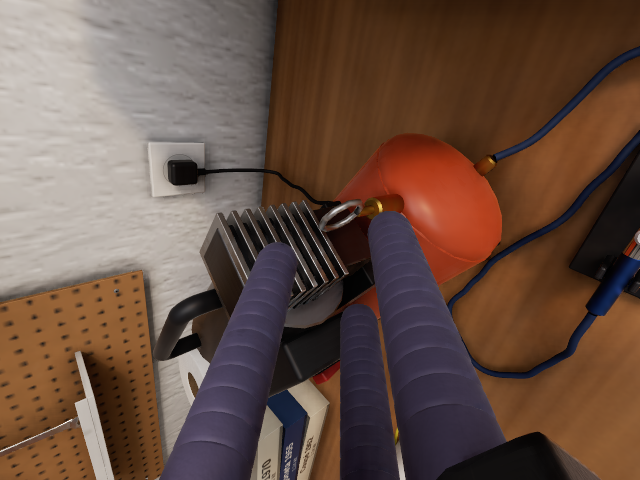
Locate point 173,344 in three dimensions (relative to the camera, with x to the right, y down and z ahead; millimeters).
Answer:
(-110, 78, 238)

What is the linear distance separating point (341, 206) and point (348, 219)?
0.03 meters

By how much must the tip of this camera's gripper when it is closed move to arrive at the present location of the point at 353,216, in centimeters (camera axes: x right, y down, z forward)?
(1.2, -2.6, 6.2)

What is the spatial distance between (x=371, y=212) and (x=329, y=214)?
1.58 inches

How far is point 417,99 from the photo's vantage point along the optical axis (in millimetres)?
356

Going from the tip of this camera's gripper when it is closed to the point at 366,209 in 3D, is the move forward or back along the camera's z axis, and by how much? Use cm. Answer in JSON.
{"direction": "forward", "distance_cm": 6.5}

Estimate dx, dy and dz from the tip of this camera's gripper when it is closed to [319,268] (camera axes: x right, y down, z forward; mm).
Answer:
(-10, 7, 53)

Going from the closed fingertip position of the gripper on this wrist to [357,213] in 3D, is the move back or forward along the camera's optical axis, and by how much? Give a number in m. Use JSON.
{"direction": "forward", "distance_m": 0.060}

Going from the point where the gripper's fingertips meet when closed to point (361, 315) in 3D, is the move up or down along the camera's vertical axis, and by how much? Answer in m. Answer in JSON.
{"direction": "down", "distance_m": 0.022}

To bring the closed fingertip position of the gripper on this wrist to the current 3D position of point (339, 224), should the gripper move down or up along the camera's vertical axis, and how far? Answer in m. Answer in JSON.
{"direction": "up", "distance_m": 0.021}

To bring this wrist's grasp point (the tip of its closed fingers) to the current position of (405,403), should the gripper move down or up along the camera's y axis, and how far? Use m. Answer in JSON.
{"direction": "down", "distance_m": 0.018}

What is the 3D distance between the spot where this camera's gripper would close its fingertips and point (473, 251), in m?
0.14

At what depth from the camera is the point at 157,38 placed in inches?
16.25

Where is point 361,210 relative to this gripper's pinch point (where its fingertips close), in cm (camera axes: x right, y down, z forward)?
(1.6, -2.9, 5.7)

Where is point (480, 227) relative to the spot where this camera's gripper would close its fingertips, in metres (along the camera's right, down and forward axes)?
(0.107, -0.020, 0.090)

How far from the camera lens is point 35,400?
1.612ft

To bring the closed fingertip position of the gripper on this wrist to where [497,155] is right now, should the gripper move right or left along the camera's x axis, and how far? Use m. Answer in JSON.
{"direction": "right", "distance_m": 0.132}

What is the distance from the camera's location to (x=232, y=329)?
0.09m

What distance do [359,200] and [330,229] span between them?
28 millimetres

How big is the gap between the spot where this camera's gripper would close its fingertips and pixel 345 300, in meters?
0.14
